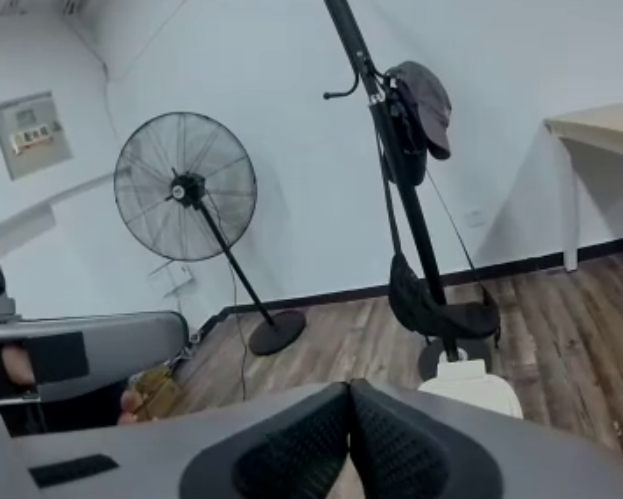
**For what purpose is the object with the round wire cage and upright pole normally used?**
It is normally used to circulate air and cool a room.

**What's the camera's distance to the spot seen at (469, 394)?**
43.4 cm

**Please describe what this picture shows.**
The picture shows a room with white walls and a wood-patterned floor, containing a black pedestal fan, a stand with a cap and a black bag hanging on it, and part of a table, with gripper jaws in the foreground.

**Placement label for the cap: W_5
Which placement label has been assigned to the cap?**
The cap has been assigned the placement label W_5.

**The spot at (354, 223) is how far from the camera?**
147.6 cm

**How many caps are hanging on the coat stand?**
One cap.

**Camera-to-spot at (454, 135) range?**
104.9 cm

